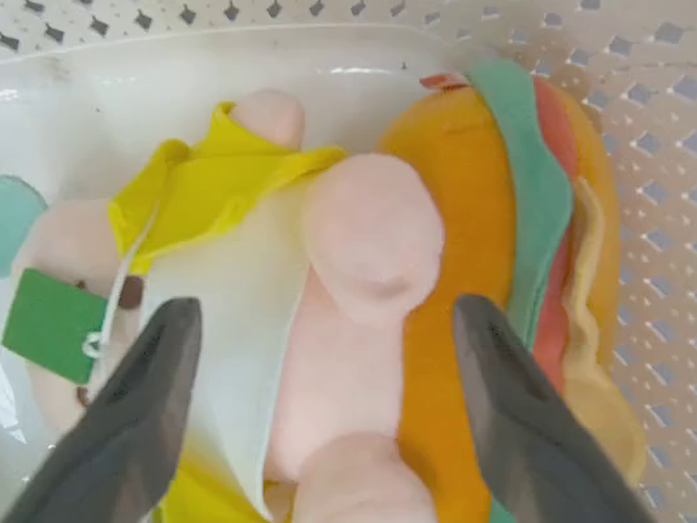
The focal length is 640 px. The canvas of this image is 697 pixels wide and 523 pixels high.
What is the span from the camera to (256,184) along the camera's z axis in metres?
0.15

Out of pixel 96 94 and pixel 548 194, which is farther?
pixel 96 94

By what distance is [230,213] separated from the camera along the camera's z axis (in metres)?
0.15

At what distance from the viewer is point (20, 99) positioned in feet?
0.65

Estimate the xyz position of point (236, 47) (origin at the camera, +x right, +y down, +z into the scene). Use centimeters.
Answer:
(-3.5, -6.6, 19.8)

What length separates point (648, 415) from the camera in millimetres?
166

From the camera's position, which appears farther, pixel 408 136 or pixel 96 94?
pixel 96 94

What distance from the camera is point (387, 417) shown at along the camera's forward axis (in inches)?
5.65

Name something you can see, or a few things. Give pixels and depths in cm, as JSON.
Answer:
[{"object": "plush toy", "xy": [475, 214], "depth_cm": 14.3}]

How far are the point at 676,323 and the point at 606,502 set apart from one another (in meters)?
0.10

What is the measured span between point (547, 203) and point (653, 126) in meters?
0.04

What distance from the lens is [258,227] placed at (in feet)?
0.48

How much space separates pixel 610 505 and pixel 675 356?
10.6cm

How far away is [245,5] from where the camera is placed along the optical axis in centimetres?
18.3

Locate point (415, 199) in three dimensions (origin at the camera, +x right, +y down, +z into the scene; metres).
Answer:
(0.014, -0.013, 0.134)

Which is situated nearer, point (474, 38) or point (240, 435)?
point (240, 435)

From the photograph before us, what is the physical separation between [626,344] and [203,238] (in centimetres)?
11.5

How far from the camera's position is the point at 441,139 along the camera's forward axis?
0.491ft
